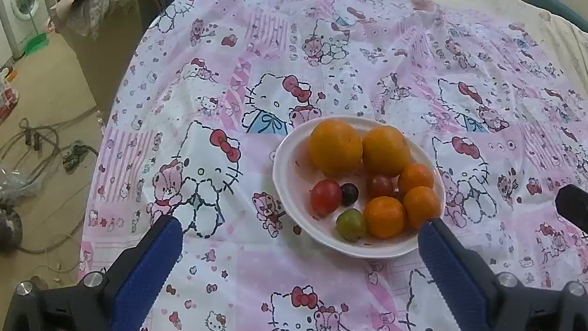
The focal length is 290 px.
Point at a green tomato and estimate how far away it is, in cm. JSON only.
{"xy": [350, 224], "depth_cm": 26.0}
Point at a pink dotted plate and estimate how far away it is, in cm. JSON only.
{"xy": [296, 175], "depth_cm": 31.6}
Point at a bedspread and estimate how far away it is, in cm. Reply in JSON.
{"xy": [265, 327], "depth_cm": 19.7}
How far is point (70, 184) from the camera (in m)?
0.780
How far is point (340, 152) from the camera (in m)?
0.301
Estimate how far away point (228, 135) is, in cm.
33.4
